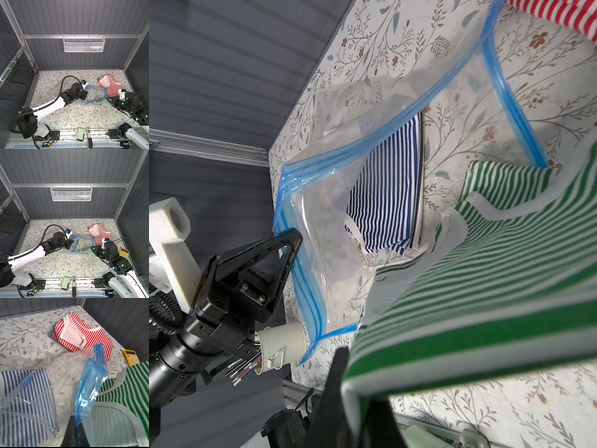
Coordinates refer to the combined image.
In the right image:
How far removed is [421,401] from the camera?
1.242 feet

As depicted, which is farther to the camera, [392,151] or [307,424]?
[307,424]

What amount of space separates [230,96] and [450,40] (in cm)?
61.1

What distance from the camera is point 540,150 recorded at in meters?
0.260

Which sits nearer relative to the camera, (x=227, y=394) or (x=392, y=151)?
(x=392, y=151)

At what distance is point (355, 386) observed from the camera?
0.221 feet

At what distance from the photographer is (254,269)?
239mm

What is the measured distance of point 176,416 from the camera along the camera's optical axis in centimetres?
58.9

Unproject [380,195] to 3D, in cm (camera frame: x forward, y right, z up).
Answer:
(42.3, 1.2, 4.5)

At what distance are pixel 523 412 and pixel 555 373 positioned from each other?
0.193ft

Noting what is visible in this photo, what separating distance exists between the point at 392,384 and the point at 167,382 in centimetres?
25.8

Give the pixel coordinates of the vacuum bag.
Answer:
(316, 209)

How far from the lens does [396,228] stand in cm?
39.3

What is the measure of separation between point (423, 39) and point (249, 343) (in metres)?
0.422

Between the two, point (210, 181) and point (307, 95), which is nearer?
point (307, 95)

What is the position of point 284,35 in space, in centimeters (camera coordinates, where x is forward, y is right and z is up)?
(56.3, -20.5, 40.6)

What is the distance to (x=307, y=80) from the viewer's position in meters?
0.677

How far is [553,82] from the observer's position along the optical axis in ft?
0.834
